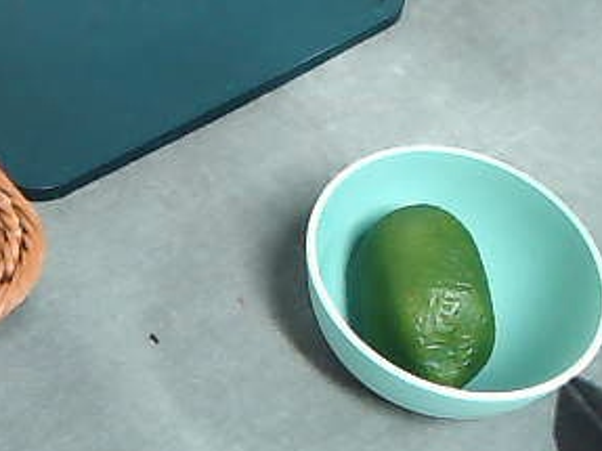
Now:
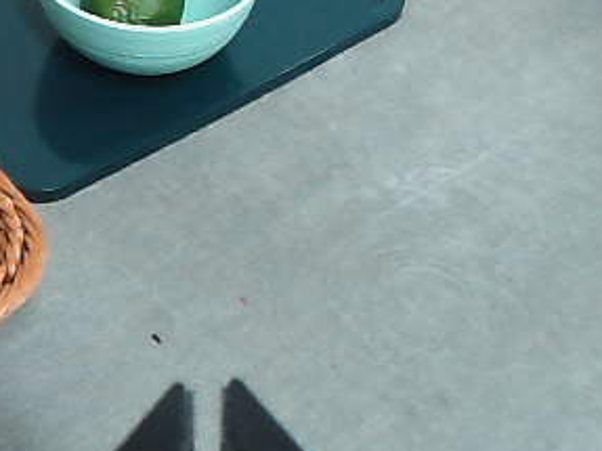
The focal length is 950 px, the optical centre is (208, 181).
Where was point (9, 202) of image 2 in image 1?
[7, 200]
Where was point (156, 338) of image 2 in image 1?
[154, 338]
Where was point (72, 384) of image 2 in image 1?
[69, 384]
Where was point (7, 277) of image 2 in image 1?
[5, 276]
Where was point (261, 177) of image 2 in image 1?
[259, 177]
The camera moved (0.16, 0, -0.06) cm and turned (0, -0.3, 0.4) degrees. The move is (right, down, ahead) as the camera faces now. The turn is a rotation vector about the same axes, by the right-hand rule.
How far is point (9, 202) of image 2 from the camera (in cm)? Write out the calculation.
Same point in image 1: (7, 200)
Lens distortion: small
Corrected for the turn = (7, 200) rotated by (0, 0.3, -0.4) degrees = (12, 201)
Disparity in x = 12 - 9 = 3 px, too small to triangulate
Depth ≈ 36.4 cm
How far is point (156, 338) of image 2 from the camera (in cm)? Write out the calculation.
Same point in image 1: (154, 338)
Lens distortion: small
Corrected for the turn = (154, 338) rotated by (0, 0.3, -0.4) degrees = (160, 338)
Disparity in x = 160 - 156 = 4 px, too small to triangulate
Depth ≈ 40.2 cm
